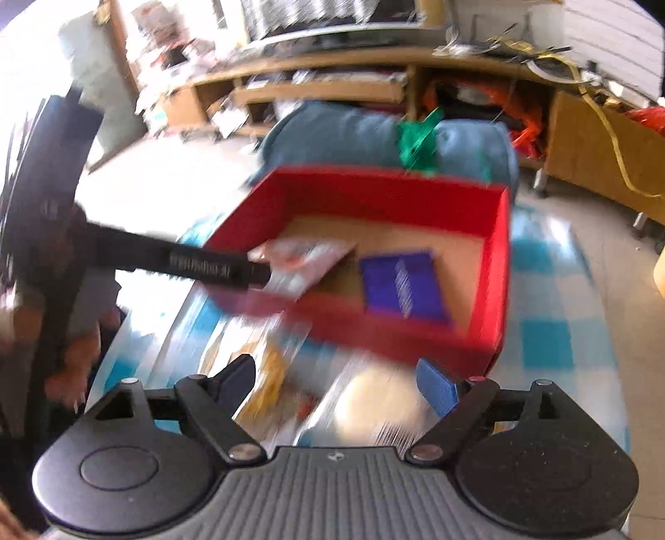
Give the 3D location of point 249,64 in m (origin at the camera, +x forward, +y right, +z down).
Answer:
(0.979, -0.350, -0.910)

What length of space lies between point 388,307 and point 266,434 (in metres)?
0.15

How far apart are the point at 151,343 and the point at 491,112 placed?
3.031ft

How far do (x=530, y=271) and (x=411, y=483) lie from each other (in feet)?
1.00

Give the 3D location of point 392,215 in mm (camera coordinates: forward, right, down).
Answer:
(345, 65, -84)

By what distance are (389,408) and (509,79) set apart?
34.64 inches

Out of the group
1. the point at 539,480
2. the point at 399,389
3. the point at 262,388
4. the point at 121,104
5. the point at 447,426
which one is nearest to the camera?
the point at 539,480

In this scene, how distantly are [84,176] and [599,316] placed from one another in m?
3.10

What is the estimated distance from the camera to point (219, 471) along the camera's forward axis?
0.05 metres

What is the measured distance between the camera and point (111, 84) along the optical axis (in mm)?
1603

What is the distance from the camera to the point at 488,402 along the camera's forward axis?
0.07 metres

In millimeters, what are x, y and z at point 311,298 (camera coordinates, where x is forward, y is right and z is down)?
(222, -18, 7)

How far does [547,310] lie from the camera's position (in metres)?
0.25

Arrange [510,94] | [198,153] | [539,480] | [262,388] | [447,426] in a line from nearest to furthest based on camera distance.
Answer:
[539,480], [447,426], [262,388], [510,94], [198,153]

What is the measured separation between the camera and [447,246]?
320mm

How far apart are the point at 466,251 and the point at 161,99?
185.0cm

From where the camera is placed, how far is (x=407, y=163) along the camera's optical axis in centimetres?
36.0

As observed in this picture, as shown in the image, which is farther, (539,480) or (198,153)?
(198,153)

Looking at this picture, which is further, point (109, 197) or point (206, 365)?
point (109, 197)

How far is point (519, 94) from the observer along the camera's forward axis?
24.49 inches

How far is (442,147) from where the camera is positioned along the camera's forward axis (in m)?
0.37

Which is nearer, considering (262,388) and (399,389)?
(399,389)

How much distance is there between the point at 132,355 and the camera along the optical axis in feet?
1.01
